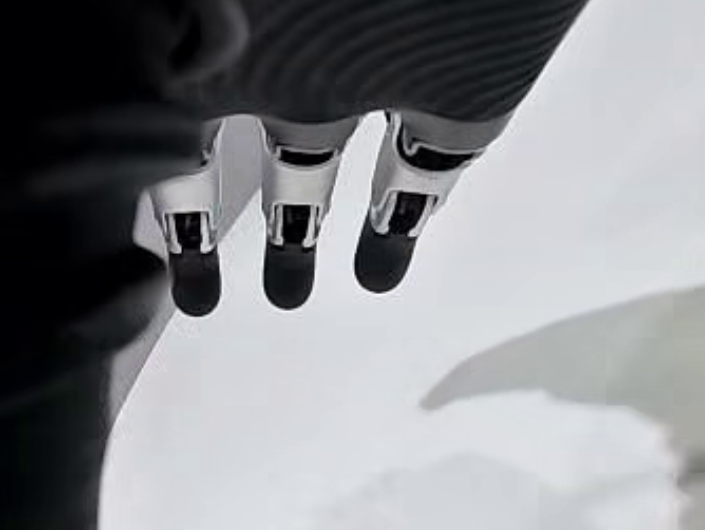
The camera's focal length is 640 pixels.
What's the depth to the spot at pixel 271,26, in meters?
around 0.064 meters

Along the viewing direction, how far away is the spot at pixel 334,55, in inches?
around 2.8 inches

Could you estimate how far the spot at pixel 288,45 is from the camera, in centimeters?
around 6.8 centimeters

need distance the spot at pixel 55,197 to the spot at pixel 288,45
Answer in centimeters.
around 3.0 centimeters

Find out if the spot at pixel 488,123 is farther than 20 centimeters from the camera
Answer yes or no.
no

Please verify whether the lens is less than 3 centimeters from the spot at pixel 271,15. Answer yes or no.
no

